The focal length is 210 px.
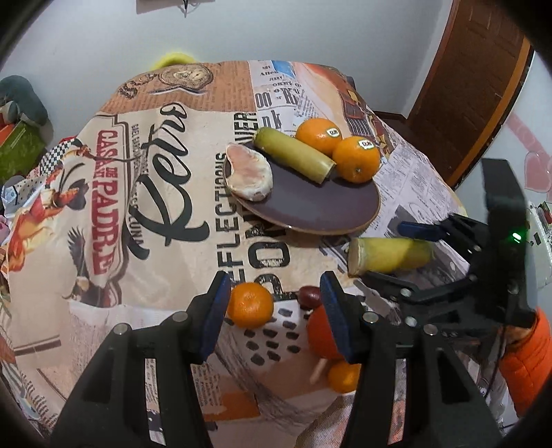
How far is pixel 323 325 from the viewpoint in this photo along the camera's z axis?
13.5 cm

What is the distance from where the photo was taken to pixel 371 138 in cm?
35.3

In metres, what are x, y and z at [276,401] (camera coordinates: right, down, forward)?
(0.000, 0.136, 0.118)

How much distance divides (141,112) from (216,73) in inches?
8.33

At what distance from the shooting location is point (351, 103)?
39.9 cm

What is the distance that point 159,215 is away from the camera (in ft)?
0.655

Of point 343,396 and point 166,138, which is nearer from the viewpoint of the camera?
point 343,396

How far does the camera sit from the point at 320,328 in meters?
0.135

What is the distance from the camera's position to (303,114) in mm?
356

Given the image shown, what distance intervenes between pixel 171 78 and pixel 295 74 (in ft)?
0.932

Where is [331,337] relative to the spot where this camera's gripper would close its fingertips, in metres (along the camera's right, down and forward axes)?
(0.037, 0.044, -0.004)

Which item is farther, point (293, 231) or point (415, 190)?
point (415, 190)

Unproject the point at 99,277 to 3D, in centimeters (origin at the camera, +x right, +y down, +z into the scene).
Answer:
(-17.6, 5.5, 15.1)

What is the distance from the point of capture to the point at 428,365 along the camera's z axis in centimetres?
4.4

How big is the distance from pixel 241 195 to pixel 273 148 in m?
0.102

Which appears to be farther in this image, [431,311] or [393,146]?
[393,146]

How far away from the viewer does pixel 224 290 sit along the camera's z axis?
0.348 feet

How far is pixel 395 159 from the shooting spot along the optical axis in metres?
0.323

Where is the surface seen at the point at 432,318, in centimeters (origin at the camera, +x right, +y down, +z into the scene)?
(10.5, 6.5, 10.3)

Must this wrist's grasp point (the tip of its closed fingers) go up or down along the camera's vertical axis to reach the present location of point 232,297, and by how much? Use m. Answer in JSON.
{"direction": "down", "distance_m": 0.021}

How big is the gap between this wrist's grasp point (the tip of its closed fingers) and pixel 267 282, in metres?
0.053

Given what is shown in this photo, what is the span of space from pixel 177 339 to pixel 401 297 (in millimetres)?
147

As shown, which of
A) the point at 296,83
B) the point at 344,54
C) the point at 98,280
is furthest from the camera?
the point at 344,54

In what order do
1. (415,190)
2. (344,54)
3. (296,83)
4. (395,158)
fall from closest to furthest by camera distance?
1. (415,190)
2. (395,158)
3. (296,83)
4. (344,54)

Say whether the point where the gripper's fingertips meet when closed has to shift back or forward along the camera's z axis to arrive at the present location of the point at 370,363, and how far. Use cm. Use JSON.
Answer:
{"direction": "back", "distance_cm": 8.0}

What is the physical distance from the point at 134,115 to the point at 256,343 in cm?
39.2

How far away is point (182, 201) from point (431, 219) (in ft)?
1.118
